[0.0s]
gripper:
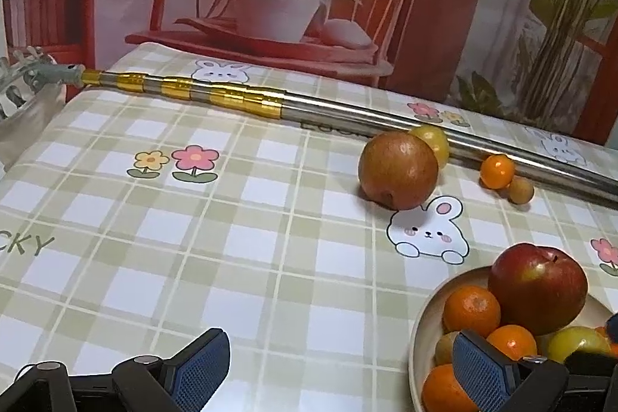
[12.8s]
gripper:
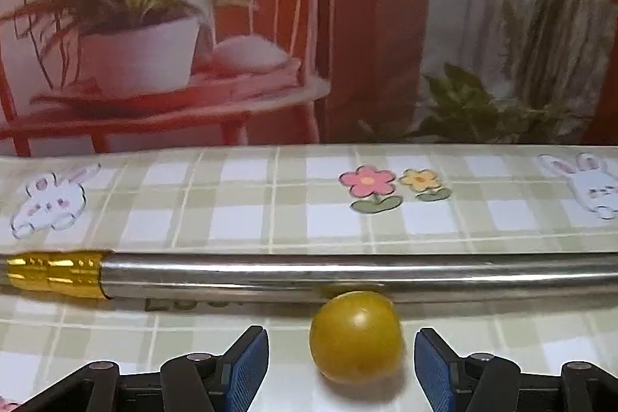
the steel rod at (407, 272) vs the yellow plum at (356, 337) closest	the yellow plum
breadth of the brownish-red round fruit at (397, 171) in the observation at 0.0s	70 millimeters
